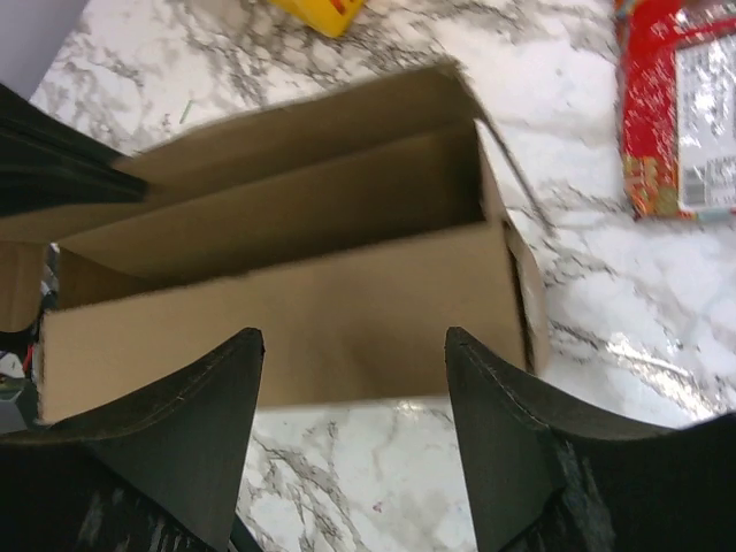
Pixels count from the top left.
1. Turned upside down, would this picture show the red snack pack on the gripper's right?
No
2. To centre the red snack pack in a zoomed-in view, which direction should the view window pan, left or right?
Right
